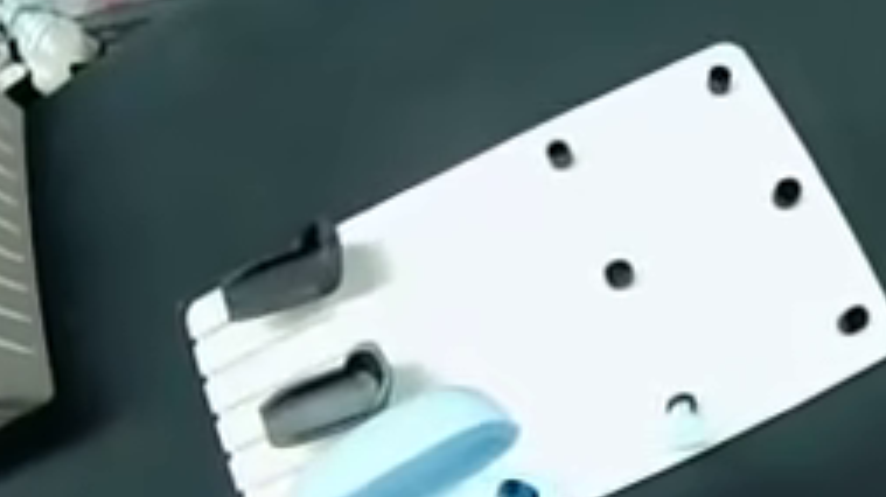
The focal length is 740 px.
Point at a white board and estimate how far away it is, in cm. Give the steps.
Location: (639, 253)
Endpoints: (456, 170), (610, 492)
Span in the image = √((610 − 456)² + (492 − 170)²) = 357 px
True span ≈ 15.7 cm
Depth = focal length × true span ÷ span in the image = 740 × 15.7 ÷ 357 = 32.5 cm
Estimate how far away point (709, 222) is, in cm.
30.4
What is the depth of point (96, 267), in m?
0.384
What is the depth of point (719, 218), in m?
0.304
